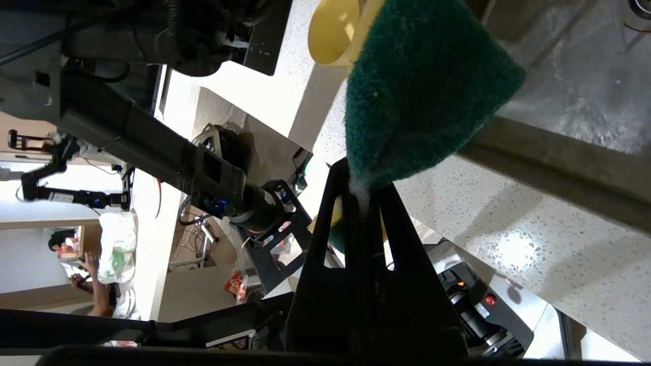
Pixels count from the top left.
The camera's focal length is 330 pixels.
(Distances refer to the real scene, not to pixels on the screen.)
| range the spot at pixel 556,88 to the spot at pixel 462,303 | 74.1 cm |
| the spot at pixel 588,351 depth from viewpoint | 88.4 cm |
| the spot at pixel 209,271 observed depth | 209.3 cm |
